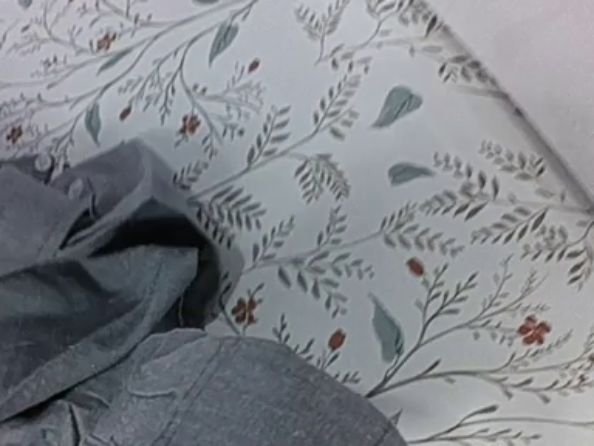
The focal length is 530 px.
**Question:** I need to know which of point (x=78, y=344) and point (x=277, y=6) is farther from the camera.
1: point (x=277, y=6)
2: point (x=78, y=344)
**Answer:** 1

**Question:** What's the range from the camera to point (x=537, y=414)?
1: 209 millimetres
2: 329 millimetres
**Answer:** 1

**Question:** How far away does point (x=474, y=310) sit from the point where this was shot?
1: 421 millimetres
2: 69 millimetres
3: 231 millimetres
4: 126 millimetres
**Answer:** 3

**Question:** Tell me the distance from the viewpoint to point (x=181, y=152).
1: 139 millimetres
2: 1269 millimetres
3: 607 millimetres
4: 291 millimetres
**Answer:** 4

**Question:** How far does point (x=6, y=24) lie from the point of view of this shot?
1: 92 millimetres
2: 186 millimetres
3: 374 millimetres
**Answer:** 3

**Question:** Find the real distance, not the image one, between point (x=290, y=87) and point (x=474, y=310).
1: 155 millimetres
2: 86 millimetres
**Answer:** 1

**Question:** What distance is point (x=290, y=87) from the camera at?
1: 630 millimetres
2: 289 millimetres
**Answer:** 2

